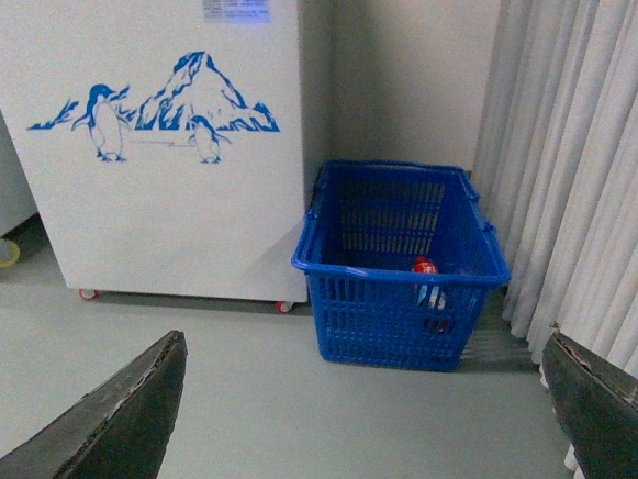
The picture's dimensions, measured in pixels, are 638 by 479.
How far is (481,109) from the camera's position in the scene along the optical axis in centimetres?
106.1

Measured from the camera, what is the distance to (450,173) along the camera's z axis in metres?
1.00

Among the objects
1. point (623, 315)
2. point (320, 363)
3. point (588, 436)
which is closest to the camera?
point (588, 436)

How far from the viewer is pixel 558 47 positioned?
0.68 metres

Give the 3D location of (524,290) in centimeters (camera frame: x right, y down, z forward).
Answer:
(39.5, 9.9, 83.1)

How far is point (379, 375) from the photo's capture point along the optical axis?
0.82 meters

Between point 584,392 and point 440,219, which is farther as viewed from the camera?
point 440,219

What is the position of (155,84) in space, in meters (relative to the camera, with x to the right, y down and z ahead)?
(-0.260, -0.247, 0.703)

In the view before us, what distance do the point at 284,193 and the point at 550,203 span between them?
456 mm

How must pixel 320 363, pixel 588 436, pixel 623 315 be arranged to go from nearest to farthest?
pixel 588 436
pixel 623 315
pixel 320 363

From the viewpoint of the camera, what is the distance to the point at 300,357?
853 millimetres

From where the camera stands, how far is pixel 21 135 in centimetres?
76.7

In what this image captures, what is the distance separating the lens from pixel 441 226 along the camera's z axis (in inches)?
39.60

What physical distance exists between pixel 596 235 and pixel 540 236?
0.540 ft

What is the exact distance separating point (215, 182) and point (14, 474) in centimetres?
74.9

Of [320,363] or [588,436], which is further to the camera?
[320,363]

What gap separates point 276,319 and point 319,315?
199 millimetres

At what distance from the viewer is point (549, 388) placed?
9.8 centimetres

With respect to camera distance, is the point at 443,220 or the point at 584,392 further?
the point at 443,220

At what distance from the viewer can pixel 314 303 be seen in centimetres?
75.7

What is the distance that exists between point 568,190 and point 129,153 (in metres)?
0.74

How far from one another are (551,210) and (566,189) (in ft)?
0.15

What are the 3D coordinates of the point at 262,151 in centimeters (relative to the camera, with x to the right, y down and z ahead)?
(-9.5, -15.0, 74.9)
